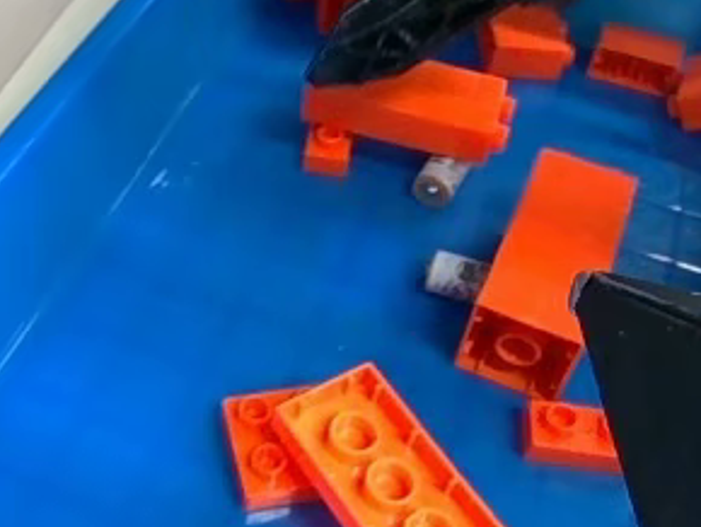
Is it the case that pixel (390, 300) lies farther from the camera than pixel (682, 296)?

yes

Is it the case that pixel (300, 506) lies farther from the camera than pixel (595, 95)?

no

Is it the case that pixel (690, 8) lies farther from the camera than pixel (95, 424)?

yes

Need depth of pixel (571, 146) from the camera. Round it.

It's 35 centimeters away.

